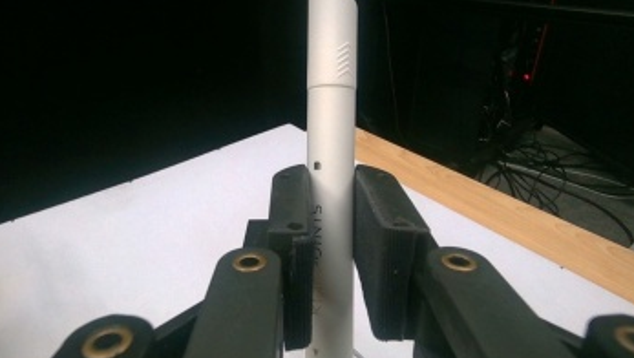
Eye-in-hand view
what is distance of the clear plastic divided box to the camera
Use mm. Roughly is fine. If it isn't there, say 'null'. null
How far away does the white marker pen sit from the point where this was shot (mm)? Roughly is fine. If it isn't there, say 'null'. 83
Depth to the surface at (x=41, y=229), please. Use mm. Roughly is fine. 397
